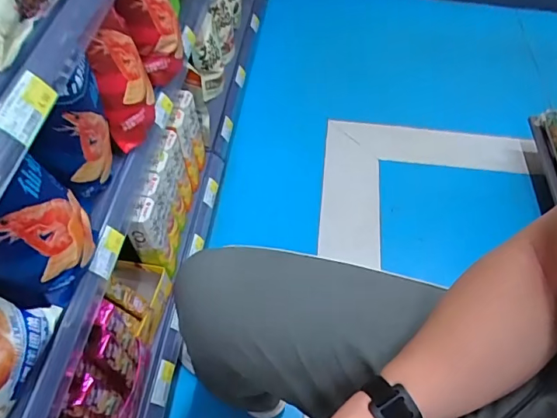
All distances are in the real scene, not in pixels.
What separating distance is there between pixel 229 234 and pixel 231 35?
72.9cm

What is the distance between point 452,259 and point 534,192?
0.364m

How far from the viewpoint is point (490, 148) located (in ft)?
4.946

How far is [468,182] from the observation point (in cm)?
148.2

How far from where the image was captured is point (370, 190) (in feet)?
5.034

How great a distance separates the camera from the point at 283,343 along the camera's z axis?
1.533ft

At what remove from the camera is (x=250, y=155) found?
1832 millimetres

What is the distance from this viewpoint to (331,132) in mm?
1475

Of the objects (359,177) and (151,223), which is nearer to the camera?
(151,223)

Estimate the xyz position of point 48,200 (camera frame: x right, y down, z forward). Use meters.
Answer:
(-0.271, -0.008, 0.556)

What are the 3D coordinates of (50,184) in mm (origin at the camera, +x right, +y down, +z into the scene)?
(-277, -28, 573)

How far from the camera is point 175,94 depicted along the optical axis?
1.008 metres

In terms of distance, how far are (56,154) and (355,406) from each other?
0.498m

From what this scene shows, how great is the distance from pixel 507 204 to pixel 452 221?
204mm

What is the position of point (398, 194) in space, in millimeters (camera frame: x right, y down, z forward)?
(406, -47, 1493)

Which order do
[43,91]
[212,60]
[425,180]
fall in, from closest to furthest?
[43,91]
[212,60]
[425,180]

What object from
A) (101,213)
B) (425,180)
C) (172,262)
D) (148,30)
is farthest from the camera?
(425,180)

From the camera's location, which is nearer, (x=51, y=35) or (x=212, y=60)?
(x=51, y=35)

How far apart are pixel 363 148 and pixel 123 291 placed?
90.3 centimetres

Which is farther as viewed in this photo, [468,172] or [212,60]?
[468,172]

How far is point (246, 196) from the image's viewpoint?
193.5 centimetres

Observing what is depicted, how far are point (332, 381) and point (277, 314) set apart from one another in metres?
0.095

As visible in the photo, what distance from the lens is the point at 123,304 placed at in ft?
2.757
